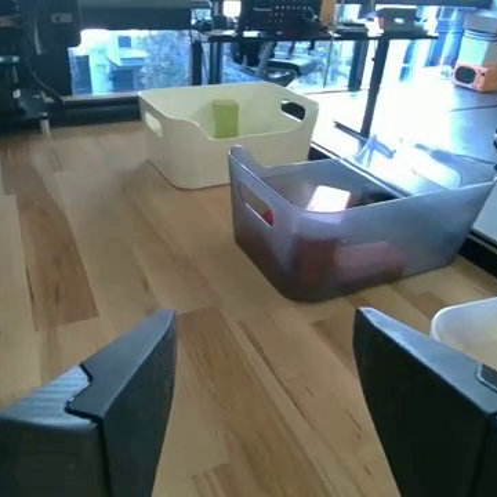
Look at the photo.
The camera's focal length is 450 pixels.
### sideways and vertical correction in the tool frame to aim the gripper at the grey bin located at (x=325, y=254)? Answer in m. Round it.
Shift 0.06 m right and 0.06 m down.

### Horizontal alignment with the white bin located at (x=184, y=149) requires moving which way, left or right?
It's left for the white bin located at (x=184, y=149).

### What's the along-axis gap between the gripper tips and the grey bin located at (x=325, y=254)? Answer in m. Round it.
0.20 m more.

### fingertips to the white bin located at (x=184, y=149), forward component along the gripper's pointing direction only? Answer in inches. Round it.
15 in.

